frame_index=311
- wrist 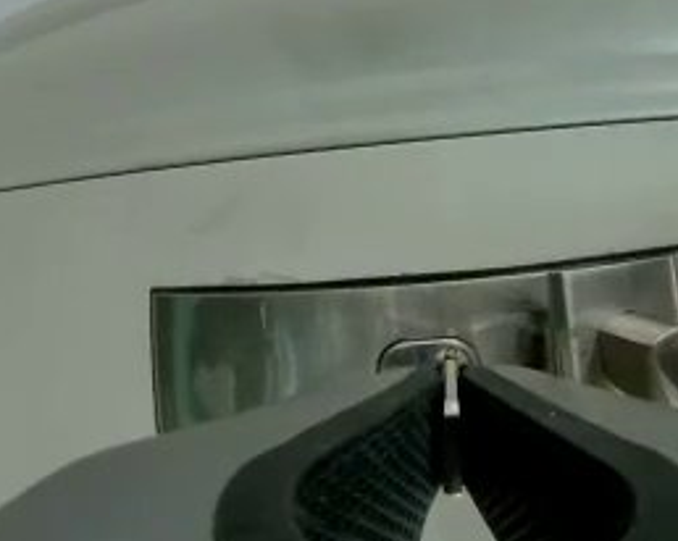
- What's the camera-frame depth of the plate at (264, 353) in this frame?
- 7.0 inches.
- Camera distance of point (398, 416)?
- 3.6 inches.
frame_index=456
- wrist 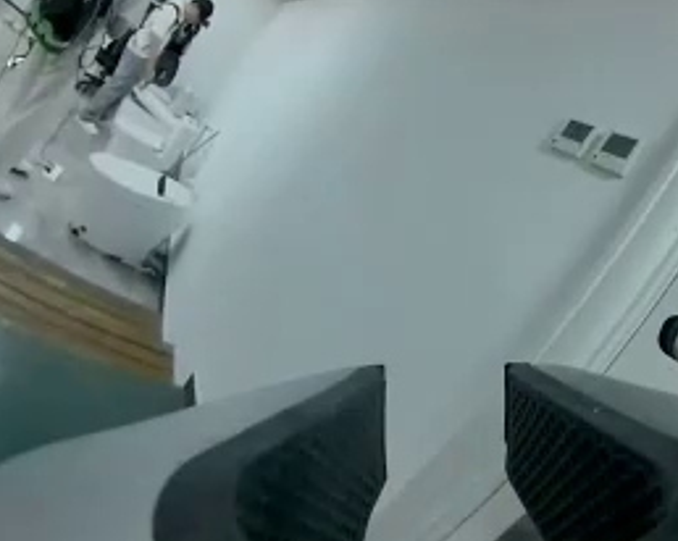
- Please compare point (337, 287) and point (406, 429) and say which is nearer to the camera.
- Point (406, 429).
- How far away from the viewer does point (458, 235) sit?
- 34.1 inches.
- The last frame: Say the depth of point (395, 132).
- 49.8 inches.
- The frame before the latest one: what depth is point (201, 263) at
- 7.5 inches.
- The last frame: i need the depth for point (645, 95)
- 23.1 inches.
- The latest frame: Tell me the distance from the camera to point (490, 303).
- 29.1 inches.
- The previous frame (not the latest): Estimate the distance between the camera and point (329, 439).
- 3.2 inches.
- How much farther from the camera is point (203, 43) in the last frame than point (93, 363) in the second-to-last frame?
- 182.8 inches.
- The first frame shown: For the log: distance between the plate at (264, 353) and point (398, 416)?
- 3.8 inches.
